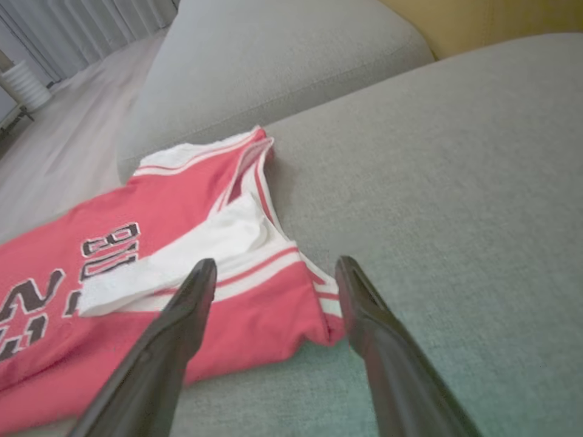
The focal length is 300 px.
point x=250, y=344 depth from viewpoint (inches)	5.8
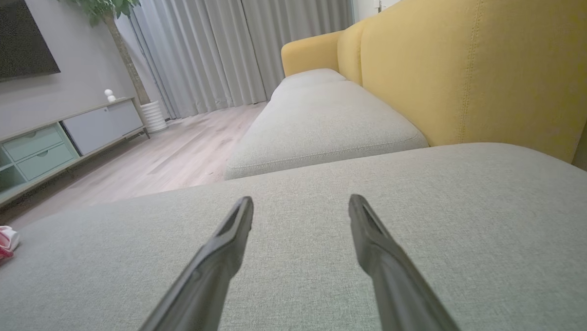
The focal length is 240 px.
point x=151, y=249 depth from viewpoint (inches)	11.7
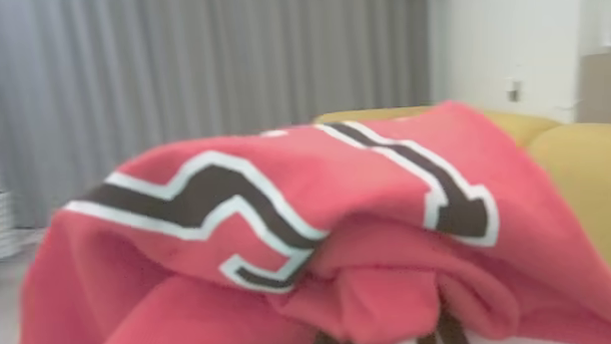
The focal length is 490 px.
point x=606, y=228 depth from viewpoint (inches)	42.5
